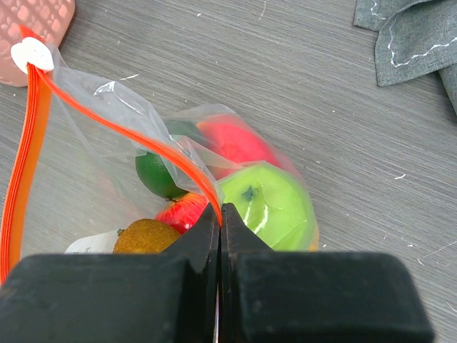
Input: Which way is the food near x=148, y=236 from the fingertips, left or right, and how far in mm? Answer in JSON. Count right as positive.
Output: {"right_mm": -52}
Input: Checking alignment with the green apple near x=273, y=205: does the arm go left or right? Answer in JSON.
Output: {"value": "right"}
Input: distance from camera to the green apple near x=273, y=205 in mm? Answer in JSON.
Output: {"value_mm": 225}
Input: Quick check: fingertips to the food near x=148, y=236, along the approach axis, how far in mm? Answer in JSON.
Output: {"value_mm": 11}
